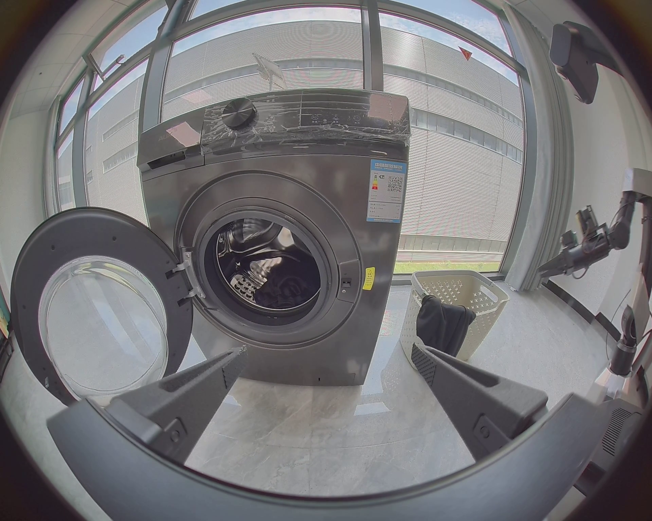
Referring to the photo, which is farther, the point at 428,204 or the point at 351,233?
the point at 428,204

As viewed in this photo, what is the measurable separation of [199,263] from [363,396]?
2.202 feet

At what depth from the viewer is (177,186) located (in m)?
0.28

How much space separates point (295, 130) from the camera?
24.1 cm

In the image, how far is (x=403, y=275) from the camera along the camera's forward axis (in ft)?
4.08

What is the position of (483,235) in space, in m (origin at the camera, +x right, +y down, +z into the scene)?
(1.302, -0.203, 1.140)

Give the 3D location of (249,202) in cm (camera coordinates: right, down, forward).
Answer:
(-14.6, -10.9, 31.2)

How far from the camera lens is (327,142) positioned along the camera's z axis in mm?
256

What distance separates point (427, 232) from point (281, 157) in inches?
46.23

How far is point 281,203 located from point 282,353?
41.8cm

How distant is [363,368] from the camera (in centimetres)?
50.4

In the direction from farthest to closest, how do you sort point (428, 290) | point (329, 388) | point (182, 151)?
point (428, 290), point (329, 388), point (182, 151)

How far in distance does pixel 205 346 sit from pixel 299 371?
0.33 meters

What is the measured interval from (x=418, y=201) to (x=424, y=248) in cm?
34.5

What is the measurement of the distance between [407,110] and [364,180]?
15.2 cm

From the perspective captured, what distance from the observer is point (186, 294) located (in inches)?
13.95

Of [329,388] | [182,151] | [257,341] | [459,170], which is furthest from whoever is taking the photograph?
[459,170]

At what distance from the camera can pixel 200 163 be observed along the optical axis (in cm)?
26.6

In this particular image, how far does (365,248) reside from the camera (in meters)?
0.34

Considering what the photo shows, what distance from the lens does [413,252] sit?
3.933ft

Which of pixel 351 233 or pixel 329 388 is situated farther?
pixel 329 388

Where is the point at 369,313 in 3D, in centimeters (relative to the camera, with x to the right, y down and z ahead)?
(10.5, 13.0, 40.4)

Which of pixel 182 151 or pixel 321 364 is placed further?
pixel 321 364
